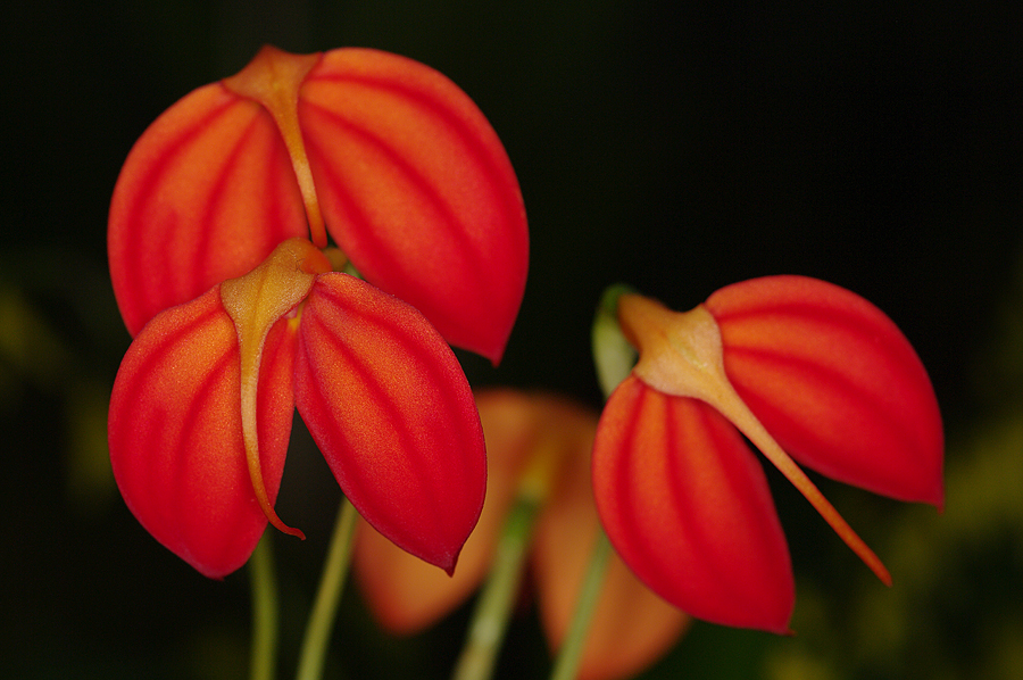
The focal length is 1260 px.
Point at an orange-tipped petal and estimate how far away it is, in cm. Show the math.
Location: (417, 191)
Endpoints: (333, 50), (506, 341)
Apparent span = sqrt((506 - 333)**2 + (341 - 50)**2) = 339 px
Actual span ~ 3.2 cm
Depth = focal length * actual span / apparent span = 1260 * 3.2 / 339 = 11.9 cm
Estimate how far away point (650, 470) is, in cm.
12.0
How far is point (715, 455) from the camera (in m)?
0.125
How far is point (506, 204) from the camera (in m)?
0.117
